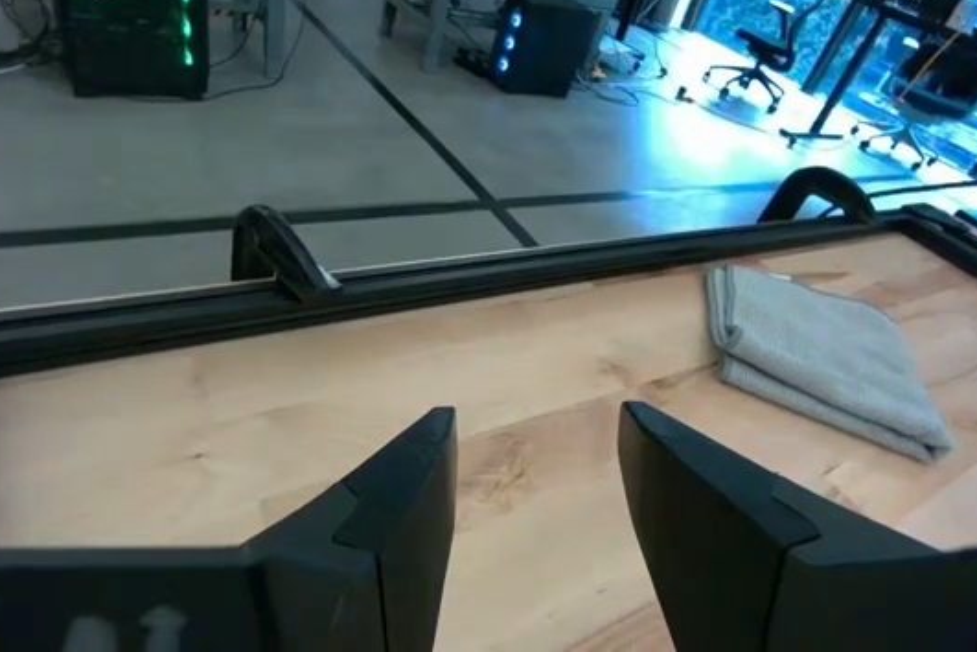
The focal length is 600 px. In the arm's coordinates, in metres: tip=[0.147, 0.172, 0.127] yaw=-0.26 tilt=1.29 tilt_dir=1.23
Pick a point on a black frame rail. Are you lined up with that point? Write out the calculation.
Black frame rail: at (438, 275)
Where the gripper would land if it went straight down: below the picture
Offset right in the picture ≈ -0.004 m
Offset up in the picture ≈ 0.235 m
Picture right, in the arm's axes = (cos(yaw), sin(yaw)) = (cos(-0.26), sin(-0.26)) = (0.966, -0.257)
Picture up, in the arm's axes = (-sin(yaw), cos(yaw)) = (0.257, 0.966)
Move = offset right × picture right + offset up × picture up = -0.004 × (0.966, -0.257) + 0.235 × (0.257, 0.966) = (0.057, 0.228) m
Goal = tip + move = (0.147, 0.172) + (0.057, 0.228) = (0.204, 0.400) m
Distance to move = √(0.057² + 0.228²) = 0.235 m
Lined up (within 0.02 m)? 0.235 ≥ 0.02, so no
